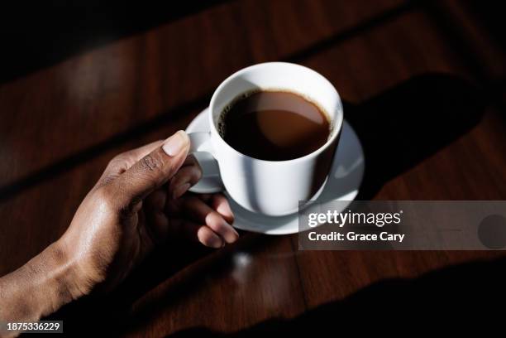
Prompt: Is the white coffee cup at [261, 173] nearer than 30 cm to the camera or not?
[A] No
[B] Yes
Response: [A] No

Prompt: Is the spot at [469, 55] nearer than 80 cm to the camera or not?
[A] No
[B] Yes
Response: [B] Yes

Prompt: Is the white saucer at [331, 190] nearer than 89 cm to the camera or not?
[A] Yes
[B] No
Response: [A] Yes

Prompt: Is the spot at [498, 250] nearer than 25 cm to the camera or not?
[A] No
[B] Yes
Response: [A] No

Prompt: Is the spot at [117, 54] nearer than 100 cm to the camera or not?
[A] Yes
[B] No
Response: [A] Yes

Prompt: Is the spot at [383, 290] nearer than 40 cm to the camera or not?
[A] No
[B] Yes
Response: [A] No

